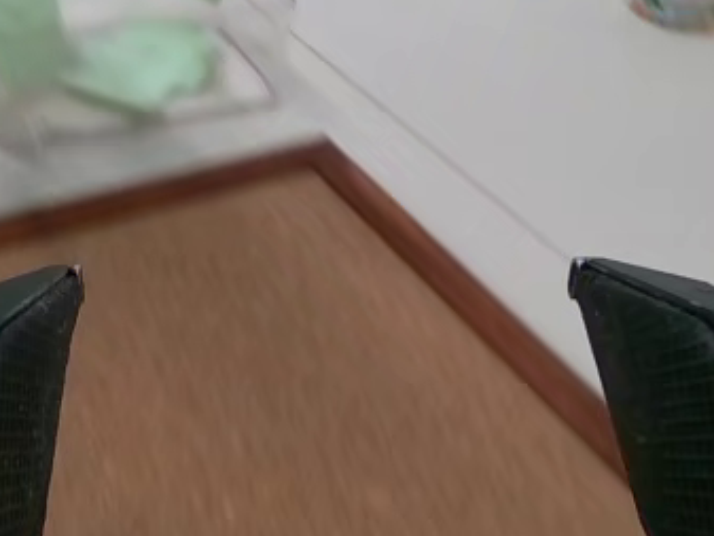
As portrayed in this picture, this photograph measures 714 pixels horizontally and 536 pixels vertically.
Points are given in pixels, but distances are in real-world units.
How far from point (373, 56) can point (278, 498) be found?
299 millimetres

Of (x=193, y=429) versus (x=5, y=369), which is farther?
(x=193, y=429)

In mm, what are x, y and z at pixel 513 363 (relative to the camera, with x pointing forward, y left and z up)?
(288, -51, -31)

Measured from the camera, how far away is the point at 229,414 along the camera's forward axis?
249mm

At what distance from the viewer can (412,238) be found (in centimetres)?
32.7

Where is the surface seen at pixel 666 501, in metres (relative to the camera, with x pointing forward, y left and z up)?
(0.087, -0.030, -0.022)

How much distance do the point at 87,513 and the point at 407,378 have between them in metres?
0.11

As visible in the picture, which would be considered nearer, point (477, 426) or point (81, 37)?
point (477, 426)

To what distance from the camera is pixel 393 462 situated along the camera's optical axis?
0.813 ft

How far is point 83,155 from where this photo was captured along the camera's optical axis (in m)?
0.35

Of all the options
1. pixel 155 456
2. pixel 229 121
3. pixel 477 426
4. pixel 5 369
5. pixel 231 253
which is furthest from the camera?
pixel 229 121

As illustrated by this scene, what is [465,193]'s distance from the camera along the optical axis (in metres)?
0.38

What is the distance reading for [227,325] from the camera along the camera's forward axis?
27.7 centimetres

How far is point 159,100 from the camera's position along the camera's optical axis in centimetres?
37.8

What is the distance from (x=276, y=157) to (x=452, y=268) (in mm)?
91

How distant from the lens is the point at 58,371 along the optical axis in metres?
0.09

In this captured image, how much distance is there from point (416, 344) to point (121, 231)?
11.5cm

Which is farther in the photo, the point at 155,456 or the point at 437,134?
the point at 437,134

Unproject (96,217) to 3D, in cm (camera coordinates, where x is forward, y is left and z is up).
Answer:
(30.7, 9.9, 1.9)

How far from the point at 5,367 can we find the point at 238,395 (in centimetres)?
18.7

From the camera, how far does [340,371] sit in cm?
27.0

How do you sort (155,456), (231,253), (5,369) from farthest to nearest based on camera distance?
1. (231,253)
2. (155,456)
3. (5,369)

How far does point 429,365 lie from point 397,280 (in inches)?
1.61
